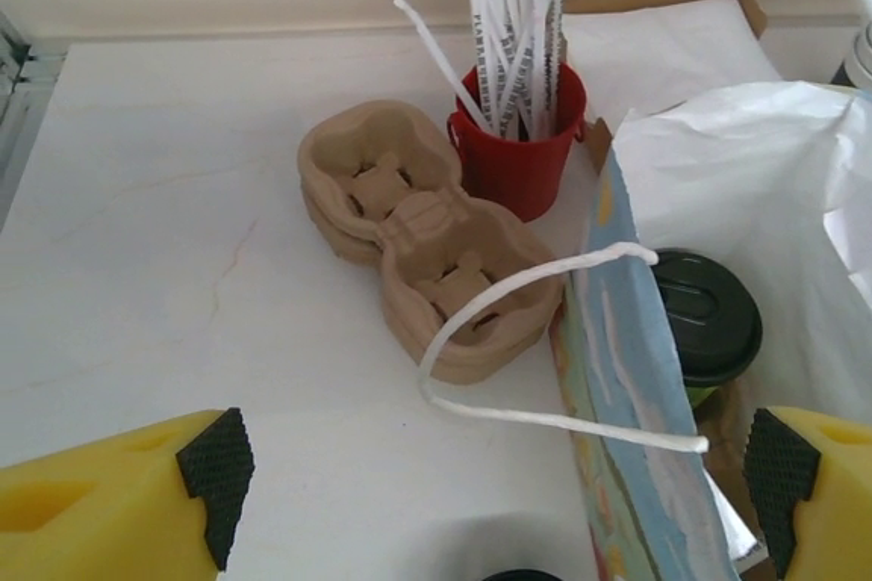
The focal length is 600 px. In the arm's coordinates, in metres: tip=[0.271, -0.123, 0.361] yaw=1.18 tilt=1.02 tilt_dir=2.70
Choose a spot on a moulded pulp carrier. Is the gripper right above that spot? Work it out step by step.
Moulded pulp carrier: at (409, 232)
Going straight down, the gripper lands at: (450, 559)
Error right in the image ≈ -0.035 m
Error up in the image ≈ 0.188 m
Image right, in the arm's axes = (cos(yaw), sin(yaw)) = (cos(1.18), sin(1.18)) = (0.381, 0.925)
Image up, in the arm's axes = (-sin(yaw), cos(yaw)) = (-0.925, 0.381)
Move = error right × image right + error up × image up = -0.035 × (0.381, 0.925) + 0.188 × (-0.925, 0.381) = (-0.187, 0.039) m
Goal = tip + move = (0.271, -0.123) + (-0.187, 0.039) = (0.084, -0.084) m
Distance to move = √((-0.187)² + 0.039²) = 0.191 m
Lined up (within 0.02 m)? 0.191 ≥ 0.02, so no
